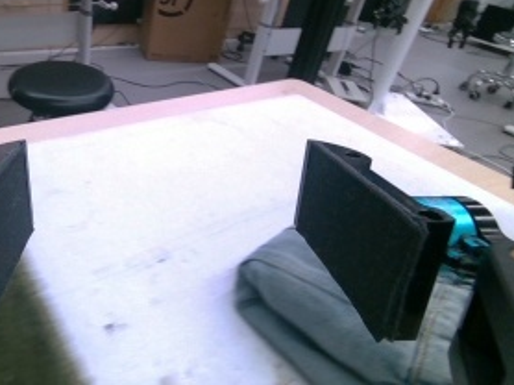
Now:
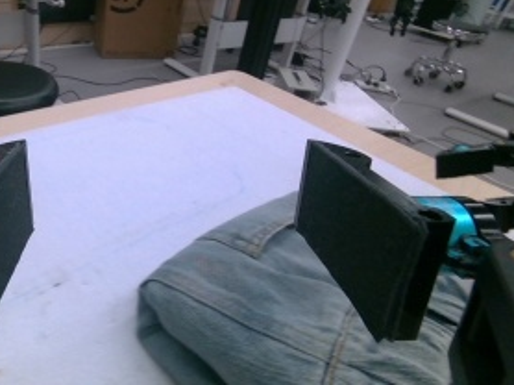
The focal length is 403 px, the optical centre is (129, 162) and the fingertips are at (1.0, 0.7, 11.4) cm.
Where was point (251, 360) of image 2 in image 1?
[350, 327]
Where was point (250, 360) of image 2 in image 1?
[348, 327]
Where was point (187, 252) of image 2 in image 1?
[281, 238]
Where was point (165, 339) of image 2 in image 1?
[263, 311]
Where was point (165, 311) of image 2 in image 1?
[267, 286]
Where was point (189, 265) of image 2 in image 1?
[287, 249]
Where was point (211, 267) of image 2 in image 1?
[305, 251]
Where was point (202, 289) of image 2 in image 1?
[301, 269]
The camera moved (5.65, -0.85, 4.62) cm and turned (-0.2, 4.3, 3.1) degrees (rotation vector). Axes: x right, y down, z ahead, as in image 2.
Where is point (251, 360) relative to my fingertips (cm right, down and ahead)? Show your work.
Same point in image 1: (350, 327)
Lens distortion: small
With the camera's turn undone = (350, 327) rotated by (0.2, -4.3, -3.1) degrees = (320, 308)
Shift in x = 320 - 251 = 69 px
Pixels from centre = 320 - 129 = 191 px
Depth = (focal length × move right - pixels from centre × move ahead) / shift = (403 × 5.65 - 191 × 4.62) / 69 = (2276.95 - 882.42) / 69 = 1394.53 / 69 = 20.2 cm
Right of the camera = (x - centre x) × depth / focal length = (251 - 129) × 20.2 / 403 = 6.1 cm
Down from the camera = (y - centre y) × depth / focal length = (360 - 162) × 20.2 / 403 = 9.9 cm
Offset = (right, down, depth) - fingertips = (6.1, 9.9, 20.2) - (1.0, 0.7, 11.4) = (5.1, 9.2, 8.8) cm
Between the fingers? no
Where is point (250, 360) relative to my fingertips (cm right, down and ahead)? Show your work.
Same point in image 1: (348, 327)
Lens distortion: small
With the camera's turn undone = (348, 327) rotated by (0.2, -4.3, -3.1) degrees = (318, 308)
Shift in x = 318 - 250 = 68 px
Pixels from centre = 318 - 129 = 189 px
Depth = (focal length × move right - pixels from centre × move ahead) / shift = (403 × 5.65 - 189 × 4.62) / 68 = (2276.95 - 873.18) / 68 = 1403.77 / 68 = 20.6 cm
Right of the camera = (x - centre x) × depth / focal length = (250 - 129) × 20.6 / 403 = 6.2 cm
Down from the camera = (y - centre y) × depth / focal length = (360 - 162) × 20.6 / 403 = 10.1 cm
Offset = (right, down, depth) - fingertips = (6.2, 10.1, 20.6) - (1.0, 0.7, 11.4) = (5.2, 9.4, 9.2) cm
Between the fingers? no
